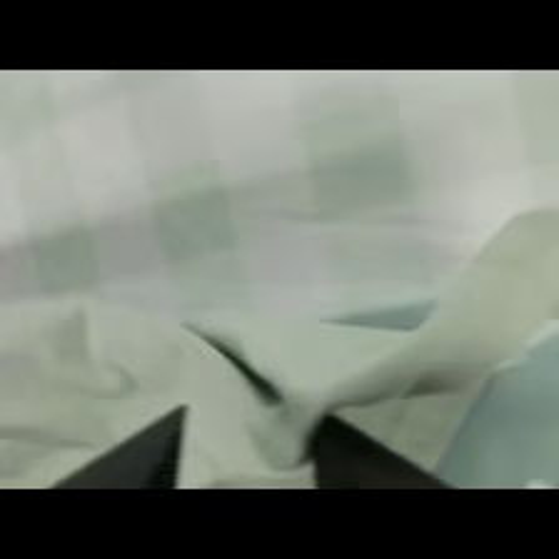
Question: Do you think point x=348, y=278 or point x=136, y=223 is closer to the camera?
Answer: point x=348, y=278

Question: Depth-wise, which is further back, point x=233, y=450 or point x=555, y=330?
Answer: point x=233, y=450

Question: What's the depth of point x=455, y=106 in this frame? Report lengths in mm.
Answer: 219

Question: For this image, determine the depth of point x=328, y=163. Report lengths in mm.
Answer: 240

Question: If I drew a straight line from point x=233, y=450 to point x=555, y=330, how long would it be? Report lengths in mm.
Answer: 142

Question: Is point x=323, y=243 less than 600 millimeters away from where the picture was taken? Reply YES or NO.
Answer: YES

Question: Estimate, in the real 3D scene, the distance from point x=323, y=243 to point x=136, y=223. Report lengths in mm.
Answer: 94

